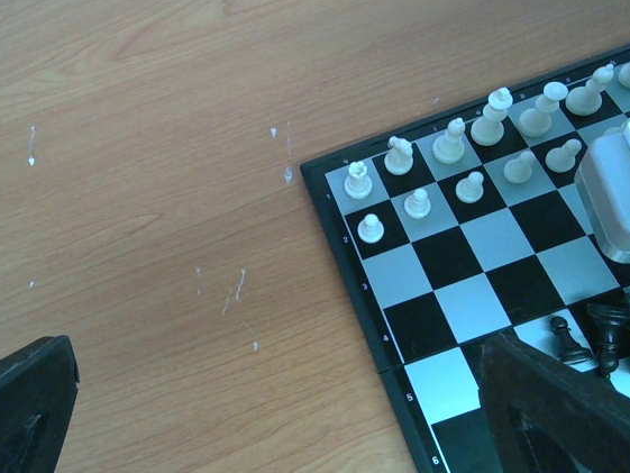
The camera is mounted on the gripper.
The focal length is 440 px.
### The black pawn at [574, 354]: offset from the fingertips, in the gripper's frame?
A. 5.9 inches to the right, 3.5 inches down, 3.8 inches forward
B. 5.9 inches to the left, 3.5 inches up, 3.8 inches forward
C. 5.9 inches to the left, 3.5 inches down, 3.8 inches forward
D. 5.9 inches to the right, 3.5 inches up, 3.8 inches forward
A

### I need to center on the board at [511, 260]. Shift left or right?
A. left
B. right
B

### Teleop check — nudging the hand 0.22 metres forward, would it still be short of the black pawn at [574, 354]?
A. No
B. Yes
A

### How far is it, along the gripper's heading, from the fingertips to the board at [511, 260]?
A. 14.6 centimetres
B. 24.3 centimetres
A

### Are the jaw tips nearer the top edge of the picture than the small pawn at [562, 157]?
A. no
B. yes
A

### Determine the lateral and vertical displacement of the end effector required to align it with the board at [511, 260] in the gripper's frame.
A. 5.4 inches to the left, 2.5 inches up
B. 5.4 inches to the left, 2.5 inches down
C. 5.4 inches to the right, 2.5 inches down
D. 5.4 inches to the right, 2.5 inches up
C

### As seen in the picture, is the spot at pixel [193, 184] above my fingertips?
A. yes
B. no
A

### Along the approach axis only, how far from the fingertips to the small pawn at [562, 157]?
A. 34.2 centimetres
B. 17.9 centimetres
B

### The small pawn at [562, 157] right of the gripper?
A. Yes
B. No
A

